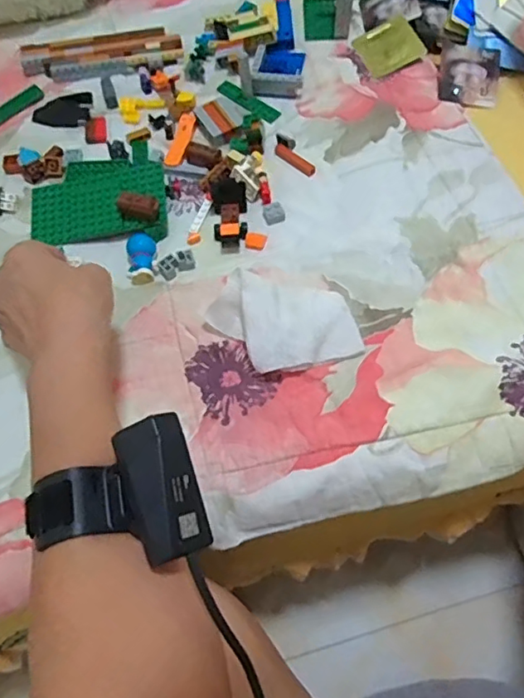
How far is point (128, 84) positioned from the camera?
59.5 centimetres

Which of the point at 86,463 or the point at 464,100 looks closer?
the point at 86,463

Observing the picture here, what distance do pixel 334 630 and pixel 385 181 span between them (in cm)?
59.1

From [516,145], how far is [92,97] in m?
0.429

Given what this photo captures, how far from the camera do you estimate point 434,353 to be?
1.410 ft

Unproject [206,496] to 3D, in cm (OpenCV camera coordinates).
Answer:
(-3.9, 10.4, 39.0)

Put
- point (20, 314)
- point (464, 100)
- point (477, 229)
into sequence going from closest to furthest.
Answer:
point (20, 314)
point (477, 229)
point (464, 100)

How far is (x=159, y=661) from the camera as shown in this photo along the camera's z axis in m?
0.255

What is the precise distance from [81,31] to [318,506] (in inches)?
23.19

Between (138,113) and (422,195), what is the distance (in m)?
0.299

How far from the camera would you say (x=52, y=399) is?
1.012 ft

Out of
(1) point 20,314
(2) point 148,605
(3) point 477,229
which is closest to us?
(2) point 148,605

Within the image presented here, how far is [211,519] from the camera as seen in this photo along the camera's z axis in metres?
0.388

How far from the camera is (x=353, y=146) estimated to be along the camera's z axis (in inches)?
20.94

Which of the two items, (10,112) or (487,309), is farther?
(10,112)

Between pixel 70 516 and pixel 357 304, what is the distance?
278mm

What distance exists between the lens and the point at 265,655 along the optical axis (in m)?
0.360

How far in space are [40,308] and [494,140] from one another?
443 millimetres

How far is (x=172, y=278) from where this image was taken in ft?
1.558

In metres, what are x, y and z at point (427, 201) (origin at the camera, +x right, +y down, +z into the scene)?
(0.148, -0.132, 0.495)

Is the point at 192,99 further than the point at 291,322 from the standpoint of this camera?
Yes

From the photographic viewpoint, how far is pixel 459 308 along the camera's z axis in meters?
0.448

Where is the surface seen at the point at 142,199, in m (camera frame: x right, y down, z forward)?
(-0.103, -0.128, 0.475)
